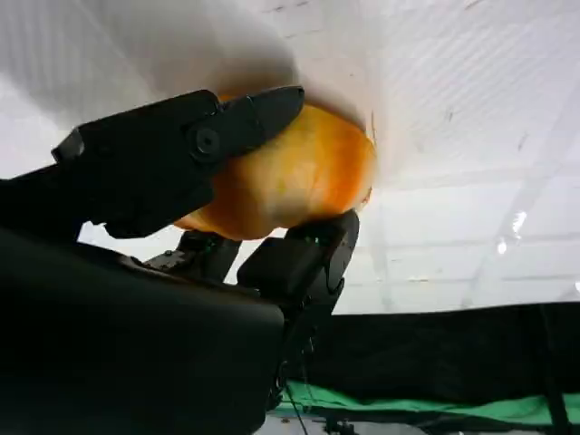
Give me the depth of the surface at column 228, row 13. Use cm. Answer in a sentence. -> That's 11.5cm.
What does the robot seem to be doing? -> Grasping or placing a bread-like item
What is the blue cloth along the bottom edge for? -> The strip of material along the bottom edge is green, not blue, and its purpose isn't clear.
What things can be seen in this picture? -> A black gripper, a golden-brown bread-like item, a white surface with faint lines, and some black and green material are in view.
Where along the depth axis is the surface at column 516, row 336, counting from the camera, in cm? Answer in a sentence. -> It's about 59.6cm away.
